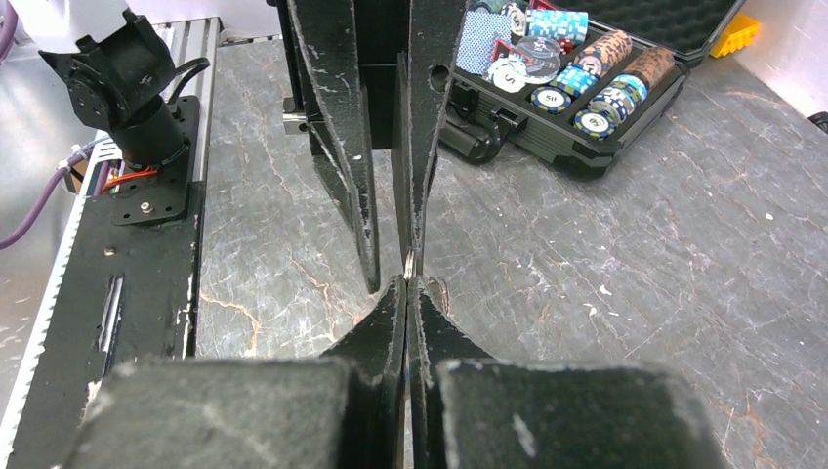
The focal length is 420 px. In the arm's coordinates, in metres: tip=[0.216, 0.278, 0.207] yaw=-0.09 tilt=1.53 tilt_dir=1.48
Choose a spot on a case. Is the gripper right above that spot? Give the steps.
Case: pixel (495, 116)
Where the gripper would land: (406, 421)
Gap right in the image: about 0.090 m
Gap up in the image: about 0.284 m
Image right, in the arm's axes = (cos(yaw), sin(yaw)) = (cos(-0.09), sin(-0.09)) = (0.996, -0.090)
Image up, in the arm's axes = (-sin(yaw), cos(yaw)) = (0.090, 0.996)
Move = gap right * image right + gap up * image up = 0.090 * (0.996, -0.090) + 0.284 * (0.090, 0.996) = (0.115, 0.275) m
Target = tip + move = (0.216, 0.278) + (0.115, 0.275) = (0.331, 0.553) m
Length of the move = sqrt(0.115^2 + 0.275^2) = 0.298 m
Lined up (within 0.02 m)? 0.298 >= 0.02, so no
